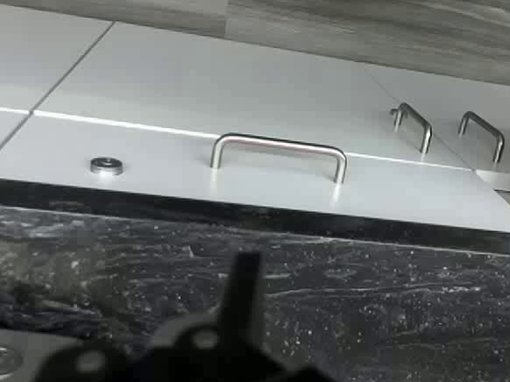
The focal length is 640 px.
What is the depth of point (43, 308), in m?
0.395
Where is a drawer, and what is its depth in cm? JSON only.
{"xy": [392, 190], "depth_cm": 54.8}
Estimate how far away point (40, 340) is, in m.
0.368
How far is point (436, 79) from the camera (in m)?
1.119
